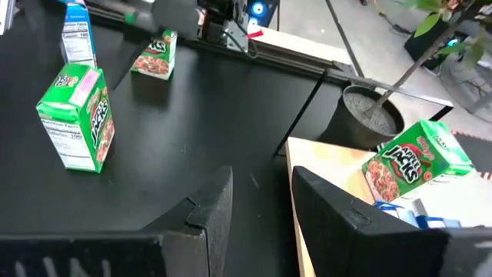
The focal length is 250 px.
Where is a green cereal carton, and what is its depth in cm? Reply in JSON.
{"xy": [74, 111], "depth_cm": 24.8}
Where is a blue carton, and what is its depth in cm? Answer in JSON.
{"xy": [78, 41], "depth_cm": 38.7}
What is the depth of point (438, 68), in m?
3.066
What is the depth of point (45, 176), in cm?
31.7
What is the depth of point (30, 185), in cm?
30.5
